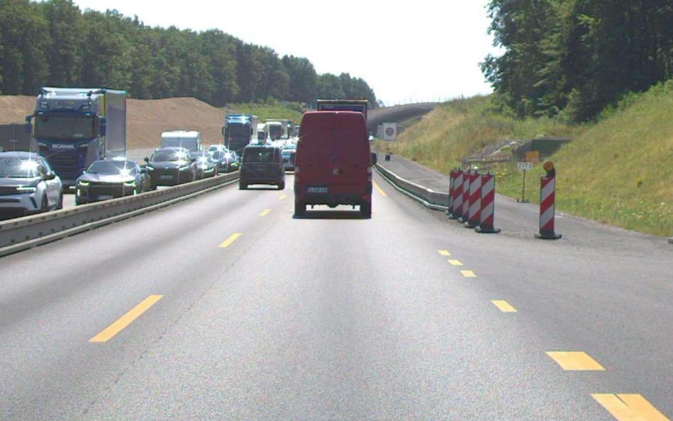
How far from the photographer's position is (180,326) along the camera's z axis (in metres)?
18.7

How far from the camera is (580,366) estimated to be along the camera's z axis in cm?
1532

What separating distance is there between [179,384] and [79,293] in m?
9.01

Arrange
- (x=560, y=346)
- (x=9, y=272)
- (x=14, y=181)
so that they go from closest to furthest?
(x=560, y=346), (x=9, y=272), (x=14, y=181)

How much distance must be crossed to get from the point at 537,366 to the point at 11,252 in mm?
15777

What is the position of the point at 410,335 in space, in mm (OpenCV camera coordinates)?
(638, 1078, 17950)

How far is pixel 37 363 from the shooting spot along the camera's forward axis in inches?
602

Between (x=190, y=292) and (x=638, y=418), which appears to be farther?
(x=190, y=292)

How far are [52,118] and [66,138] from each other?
1.10 metres

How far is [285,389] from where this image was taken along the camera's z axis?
13.7m

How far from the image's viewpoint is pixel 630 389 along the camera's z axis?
13899mm

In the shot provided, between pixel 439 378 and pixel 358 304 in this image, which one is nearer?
pixel 439 378

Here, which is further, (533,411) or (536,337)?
(536,337)

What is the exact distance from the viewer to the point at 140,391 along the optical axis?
13.6 m

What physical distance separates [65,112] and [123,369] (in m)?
62.7

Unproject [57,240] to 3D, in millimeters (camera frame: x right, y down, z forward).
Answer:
(-4628, 494, 34494)

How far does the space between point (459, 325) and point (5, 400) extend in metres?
6.93

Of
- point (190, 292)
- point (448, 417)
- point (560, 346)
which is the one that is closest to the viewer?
point (448, 417)

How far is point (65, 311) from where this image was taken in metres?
20.0

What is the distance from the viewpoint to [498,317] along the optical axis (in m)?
19.9

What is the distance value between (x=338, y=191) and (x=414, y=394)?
123 ft

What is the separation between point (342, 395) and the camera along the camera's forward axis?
1340cm

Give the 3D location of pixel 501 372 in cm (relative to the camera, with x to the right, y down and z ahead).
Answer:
(118, 115, 1489)
